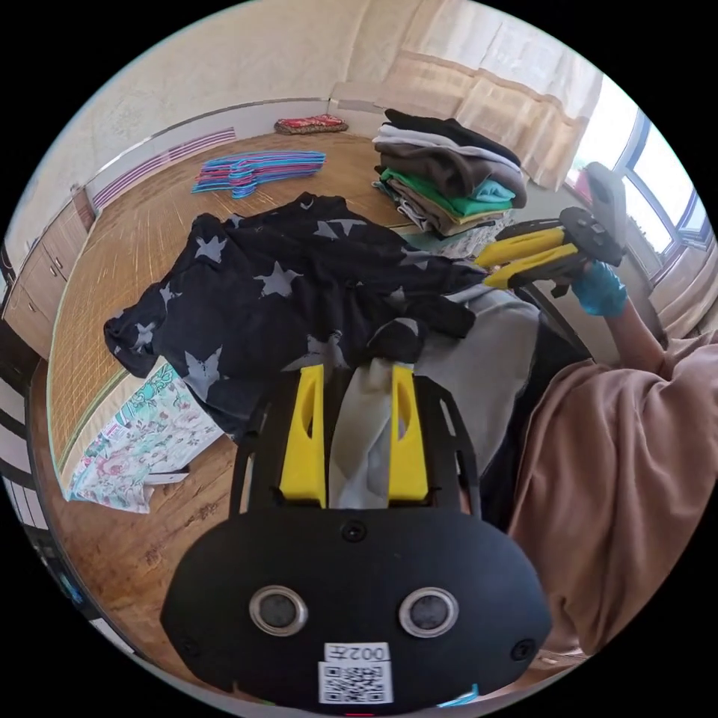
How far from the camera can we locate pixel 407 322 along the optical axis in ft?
0.762

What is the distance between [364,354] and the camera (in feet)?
0.872

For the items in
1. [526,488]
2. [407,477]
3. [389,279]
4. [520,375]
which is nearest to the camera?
[407,477]

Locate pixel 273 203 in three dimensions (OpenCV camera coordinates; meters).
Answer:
(-0.296, -0.539, 0.548)

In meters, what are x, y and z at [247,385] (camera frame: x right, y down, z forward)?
(-0.169, 0.030, 0.284)

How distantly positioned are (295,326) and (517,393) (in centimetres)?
34.0

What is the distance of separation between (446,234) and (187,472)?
59.18 inches

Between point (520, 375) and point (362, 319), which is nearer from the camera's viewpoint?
point (520, 375)

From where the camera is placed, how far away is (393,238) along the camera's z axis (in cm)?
44.2

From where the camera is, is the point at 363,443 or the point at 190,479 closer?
the point at 363,443

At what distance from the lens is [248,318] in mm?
325

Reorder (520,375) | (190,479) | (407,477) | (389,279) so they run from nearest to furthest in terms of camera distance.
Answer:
(407,477)
(520,375)
(389,279)
(190,479)

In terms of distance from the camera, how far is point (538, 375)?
25.1 centimetres

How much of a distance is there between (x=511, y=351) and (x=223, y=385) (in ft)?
1.478

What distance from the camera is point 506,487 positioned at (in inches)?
7.05

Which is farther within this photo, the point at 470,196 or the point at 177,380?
the point at 470,196

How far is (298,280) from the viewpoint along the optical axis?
37.9cm

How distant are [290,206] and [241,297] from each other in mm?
294

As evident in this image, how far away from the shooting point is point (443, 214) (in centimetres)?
50.8

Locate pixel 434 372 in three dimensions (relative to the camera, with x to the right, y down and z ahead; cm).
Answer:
(9.8, 1.0, 27.3)

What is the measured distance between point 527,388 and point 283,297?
0.426 metres

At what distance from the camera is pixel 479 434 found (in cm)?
21.1

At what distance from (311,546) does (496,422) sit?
0.805 ft
